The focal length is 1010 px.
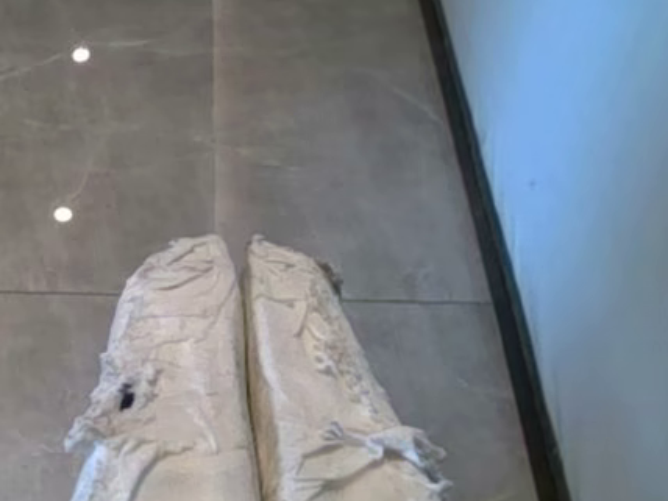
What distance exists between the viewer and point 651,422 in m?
0.768

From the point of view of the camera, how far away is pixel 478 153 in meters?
1.210

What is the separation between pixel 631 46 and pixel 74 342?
1.808 ft

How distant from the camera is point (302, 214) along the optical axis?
3.789ft

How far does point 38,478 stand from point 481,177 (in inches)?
23.87

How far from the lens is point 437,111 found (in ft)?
4.349

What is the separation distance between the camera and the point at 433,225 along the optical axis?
117.4 centimetres

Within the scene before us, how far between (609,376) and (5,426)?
0.519m

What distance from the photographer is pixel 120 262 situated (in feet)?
3.503

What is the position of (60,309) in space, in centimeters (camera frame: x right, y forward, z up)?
(-28.1, 99.8, -6.0)

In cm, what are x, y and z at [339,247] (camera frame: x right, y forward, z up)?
(0.0, 113.1, 0.2)

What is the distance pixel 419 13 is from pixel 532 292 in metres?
0.601

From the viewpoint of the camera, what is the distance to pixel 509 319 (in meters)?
1.055

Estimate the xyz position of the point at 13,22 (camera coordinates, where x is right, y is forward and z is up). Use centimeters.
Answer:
(-44.1, 134.8, 31.3)

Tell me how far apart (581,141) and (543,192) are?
0.314 feet

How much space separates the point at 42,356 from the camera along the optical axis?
94.6 cm

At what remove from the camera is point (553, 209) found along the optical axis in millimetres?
982
